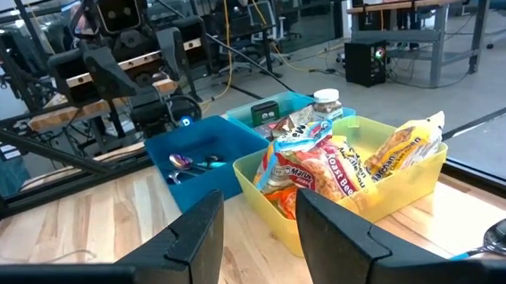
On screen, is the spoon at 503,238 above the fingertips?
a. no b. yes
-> a
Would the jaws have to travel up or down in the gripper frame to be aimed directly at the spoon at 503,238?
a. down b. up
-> a
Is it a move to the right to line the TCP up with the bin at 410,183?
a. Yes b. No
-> a
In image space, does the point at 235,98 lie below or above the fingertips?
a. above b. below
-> a
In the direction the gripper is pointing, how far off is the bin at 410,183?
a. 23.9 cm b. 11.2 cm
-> a
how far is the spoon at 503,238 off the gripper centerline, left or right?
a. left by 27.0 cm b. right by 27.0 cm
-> b
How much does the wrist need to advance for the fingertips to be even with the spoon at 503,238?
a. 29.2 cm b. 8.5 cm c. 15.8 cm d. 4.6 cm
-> c
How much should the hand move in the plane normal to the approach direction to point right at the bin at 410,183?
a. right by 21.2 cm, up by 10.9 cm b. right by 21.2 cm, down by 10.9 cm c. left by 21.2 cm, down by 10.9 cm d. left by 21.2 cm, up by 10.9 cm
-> b
